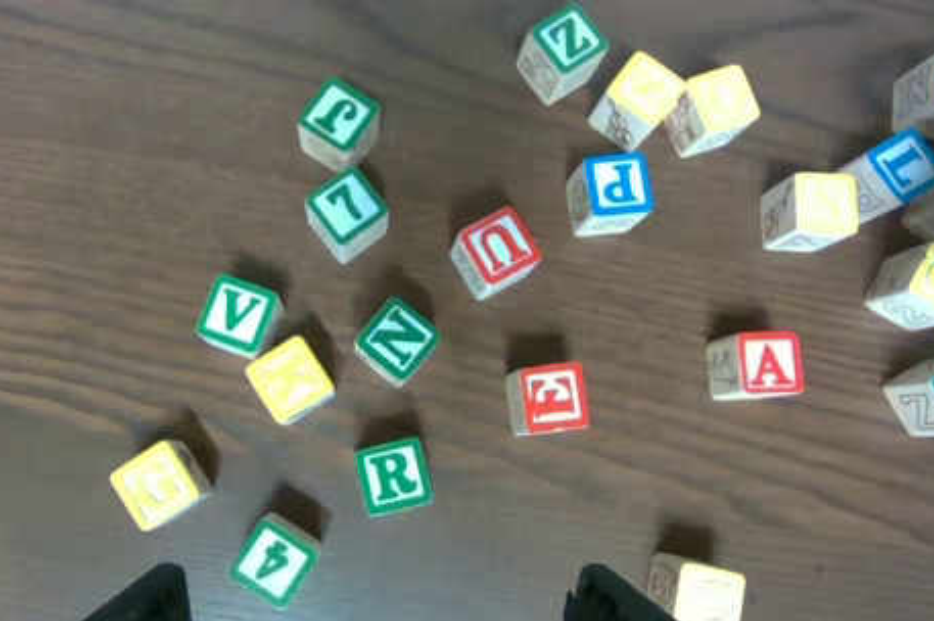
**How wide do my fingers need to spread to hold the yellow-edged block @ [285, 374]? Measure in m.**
I'd estimate 0.029 m.

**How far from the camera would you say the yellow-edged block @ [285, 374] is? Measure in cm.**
It's about 30.1 cm away.

